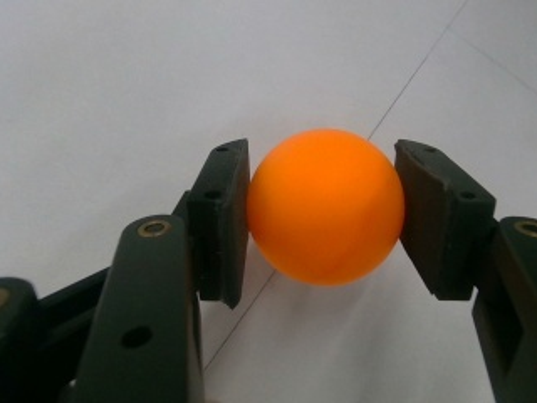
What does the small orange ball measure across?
around 38 millimeters
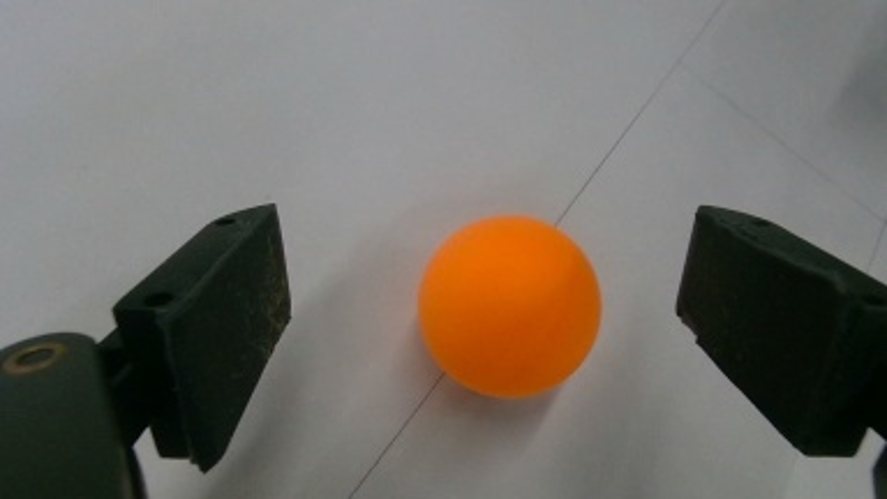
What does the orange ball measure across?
around 38 millimeters
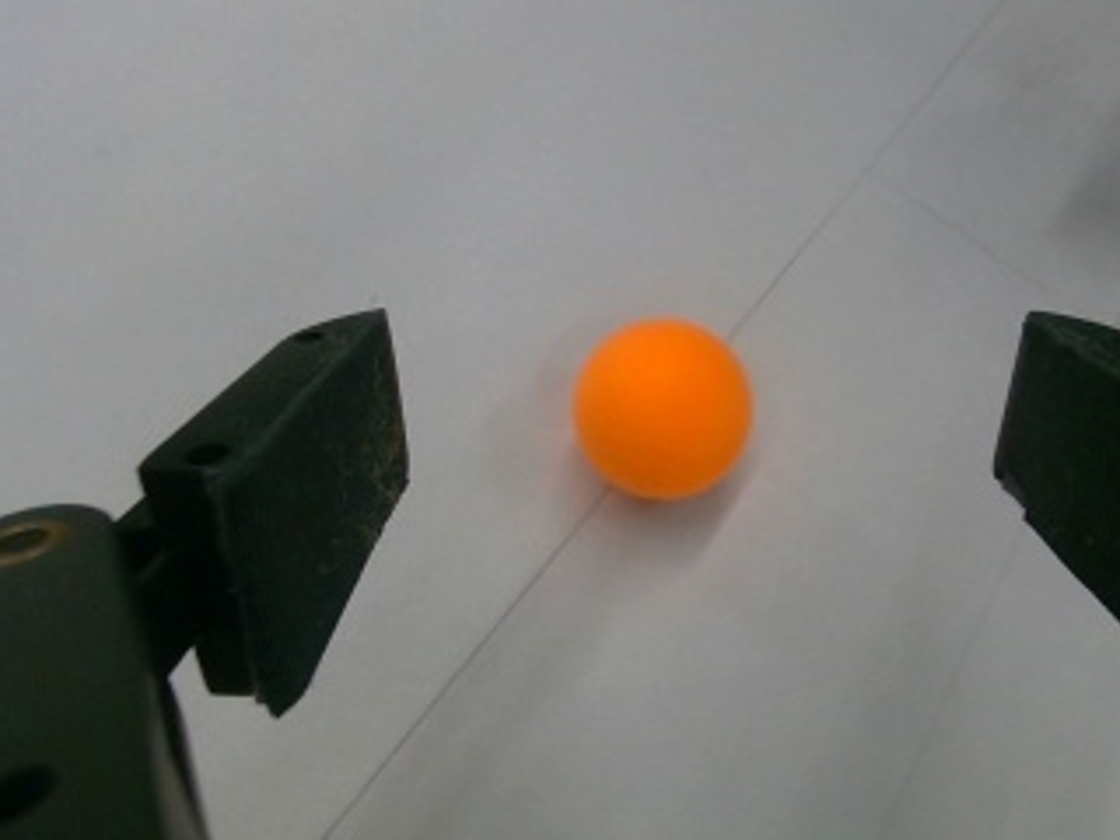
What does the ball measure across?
around 38 millimeters
